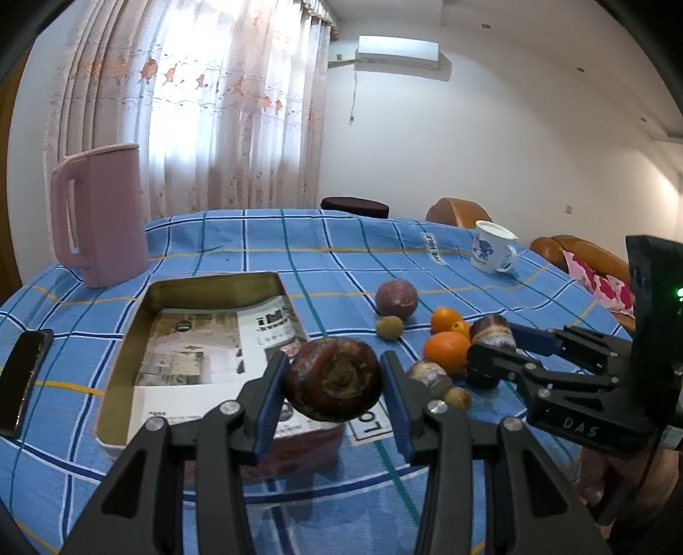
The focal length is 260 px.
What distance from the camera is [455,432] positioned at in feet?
0.208

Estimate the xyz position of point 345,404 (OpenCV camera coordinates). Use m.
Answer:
(0.005, 0.045, 0.097)

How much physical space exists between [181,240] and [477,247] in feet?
2.011

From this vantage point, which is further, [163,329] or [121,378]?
[163,329]

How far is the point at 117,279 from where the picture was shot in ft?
0.989

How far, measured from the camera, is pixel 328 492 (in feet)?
0.410

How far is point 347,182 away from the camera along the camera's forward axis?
2516 mm

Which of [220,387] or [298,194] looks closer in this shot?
[220,387]

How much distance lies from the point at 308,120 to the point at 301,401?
8.269 feet

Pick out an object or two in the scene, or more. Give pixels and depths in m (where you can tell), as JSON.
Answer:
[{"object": "open pink tin box", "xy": [127, 349], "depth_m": 0.155}, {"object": "dark phone", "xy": [21, 376]}, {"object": "pink jug", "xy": [100, 213]}, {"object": "dark brown round fruit", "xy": [333, 377], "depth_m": 0.100}]

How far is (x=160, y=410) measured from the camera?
0.151m

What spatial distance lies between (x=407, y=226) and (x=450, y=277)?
16.4 centimetres

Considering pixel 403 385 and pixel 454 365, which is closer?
pixel 403 385

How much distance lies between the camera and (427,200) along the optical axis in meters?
2.404

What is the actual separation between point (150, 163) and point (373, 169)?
2.106 meters

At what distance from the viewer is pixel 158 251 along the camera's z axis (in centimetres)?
40.6

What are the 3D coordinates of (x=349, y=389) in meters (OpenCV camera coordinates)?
(0.006, 0.039, 0.100)

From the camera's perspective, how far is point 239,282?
0.275 meters
